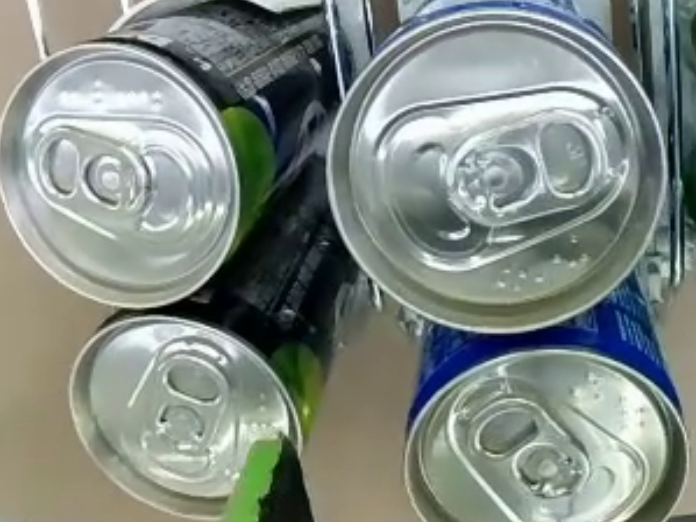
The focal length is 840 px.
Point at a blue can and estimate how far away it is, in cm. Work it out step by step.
Pixel: (545, 464)
Edges: (406, 472), (678, 407)
Size in pixels = sqrt((678 - 406)^2 + (472 - 407)^2) = 280 px
Physical size: about 5.0 cm
Distance from the camera = focal length * physical size / size in pixels = 840 * 5.0 / 280 = 15.0 cm
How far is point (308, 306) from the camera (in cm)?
18.9
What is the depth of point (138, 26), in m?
0.159
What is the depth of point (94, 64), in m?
0.142
